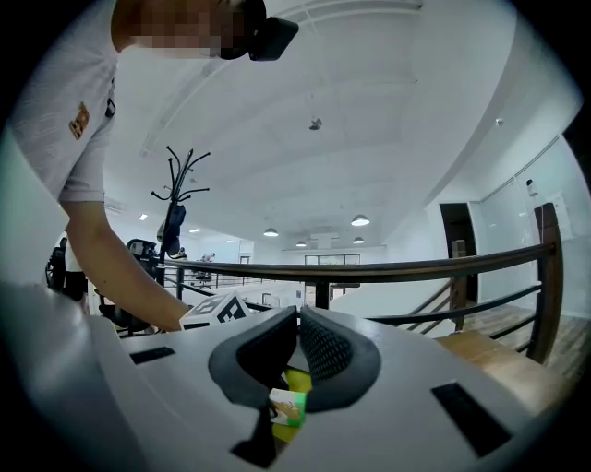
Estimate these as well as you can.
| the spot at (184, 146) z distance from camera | 2.8 m |
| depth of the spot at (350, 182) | 4.4 m |
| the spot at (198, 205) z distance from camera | 5.8 m |
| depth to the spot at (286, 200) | 5.6 m |
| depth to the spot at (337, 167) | 3.8 m |
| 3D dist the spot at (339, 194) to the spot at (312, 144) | 2.4 m |
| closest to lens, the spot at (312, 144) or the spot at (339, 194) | the spot at (312, 144) |
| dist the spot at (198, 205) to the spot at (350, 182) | 6.6 m |
